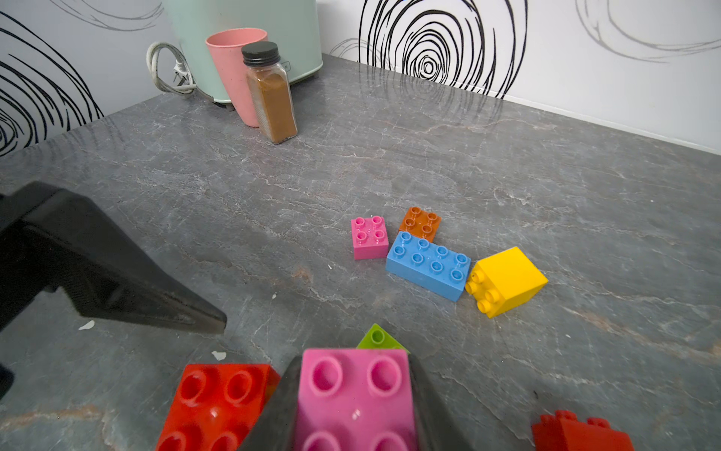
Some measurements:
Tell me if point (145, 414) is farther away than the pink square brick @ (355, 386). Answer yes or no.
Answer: Yes.
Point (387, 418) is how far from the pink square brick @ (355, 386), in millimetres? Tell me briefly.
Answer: Approximately 11 mm.
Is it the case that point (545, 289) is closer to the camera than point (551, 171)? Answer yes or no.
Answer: Yes.
